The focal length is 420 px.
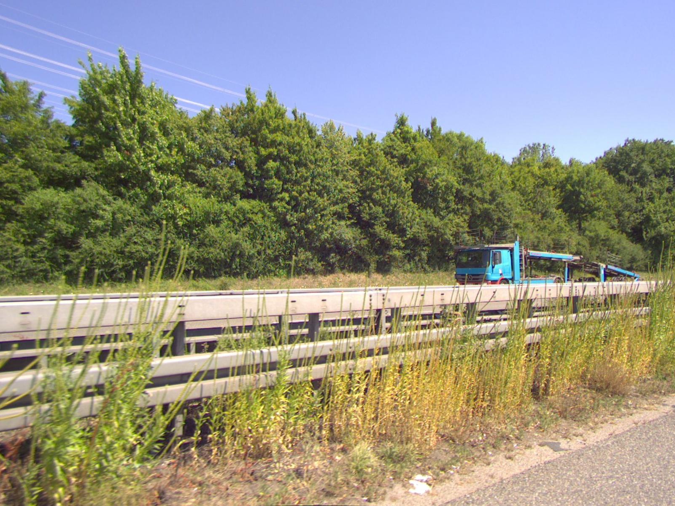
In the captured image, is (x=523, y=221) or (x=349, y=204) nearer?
(x=349, y=204)

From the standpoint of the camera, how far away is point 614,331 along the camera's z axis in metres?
5.79

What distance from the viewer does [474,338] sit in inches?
187

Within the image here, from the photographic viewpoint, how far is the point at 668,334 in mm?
5763

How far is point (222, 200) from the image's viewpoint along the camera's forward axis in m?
27.3

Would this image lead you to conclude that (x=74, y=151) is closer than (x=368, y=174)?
Yes

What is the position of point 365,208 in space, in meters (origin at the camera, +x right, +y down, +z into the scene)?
(2.17, -3.36, 33.25)

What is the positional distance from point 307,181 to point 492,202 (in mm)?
19983

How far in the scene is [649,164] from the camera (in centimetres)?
6360

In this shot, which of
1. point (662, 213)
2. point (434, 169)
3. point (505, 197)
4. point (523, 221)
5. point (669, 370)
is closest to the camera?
point (669, 370)

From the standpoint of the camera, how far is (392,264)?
35.1 metres

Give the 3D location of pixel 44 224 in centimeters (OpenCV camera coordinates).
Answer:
(-1559, -143, 2145)

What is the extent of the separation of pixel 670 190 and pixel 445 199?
4160cm

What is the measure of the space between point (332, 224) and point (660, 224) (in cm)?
5100

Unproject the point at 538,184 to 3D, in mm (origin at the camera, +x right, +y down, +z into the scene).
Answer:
(26167, -8619, 55538)

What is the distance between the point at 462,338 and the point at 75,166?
2475 centimetres

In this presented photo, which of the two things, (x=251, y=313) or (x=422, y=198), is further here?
(x=422, y=198)

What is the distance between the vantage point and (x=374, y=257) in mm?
33576

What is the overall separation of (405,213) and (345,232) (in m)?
6.45

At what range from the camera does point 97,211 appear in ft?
72.5

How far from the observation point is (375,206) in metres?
32.6

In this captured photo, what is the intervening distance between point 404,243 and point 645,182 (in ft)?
152

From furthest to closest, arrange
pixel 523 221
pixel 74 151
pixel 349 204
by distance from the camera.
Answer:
1. pixel 523 221
2. pixel 349 204
3. pixel 74 151
